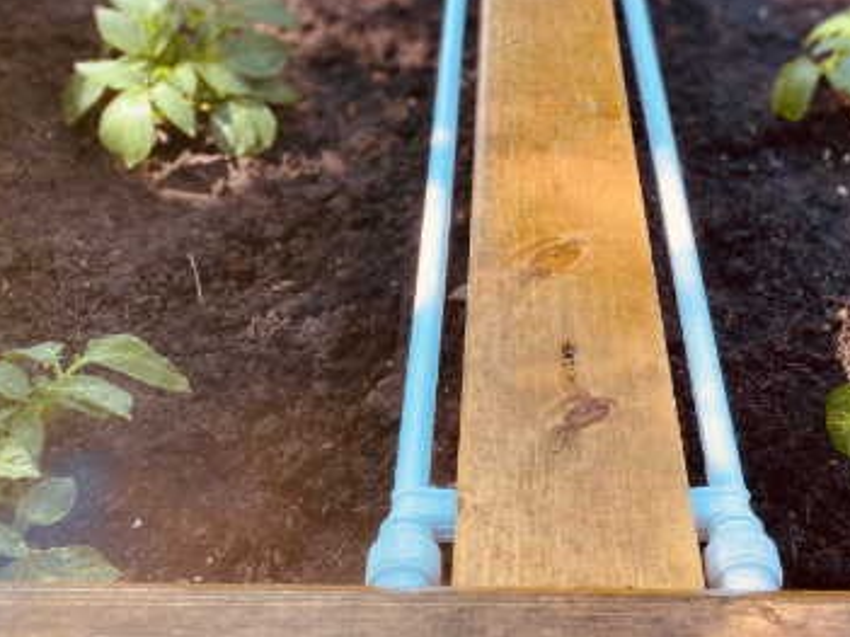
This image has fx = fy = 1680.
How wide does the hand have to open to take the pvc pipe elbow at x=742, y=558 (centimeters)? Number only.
5
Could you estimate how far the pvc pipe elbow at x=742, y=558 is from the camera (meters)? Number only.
1.00
